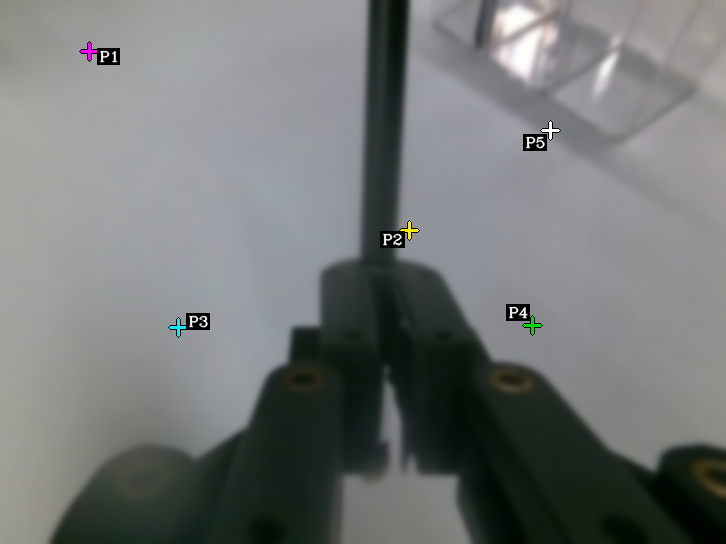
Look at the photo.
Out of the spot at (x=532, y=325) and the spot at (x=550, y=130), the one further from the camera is the spot at (x=550, y=130).
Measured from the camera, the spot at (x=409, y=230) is 0.21 metres away.
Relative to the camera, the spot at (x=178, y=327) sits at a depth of 0.19 metres.
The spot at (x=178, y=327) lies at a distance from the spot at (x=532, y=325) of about 0.13 metres.
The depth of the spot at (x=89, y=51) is 0.29 metres.
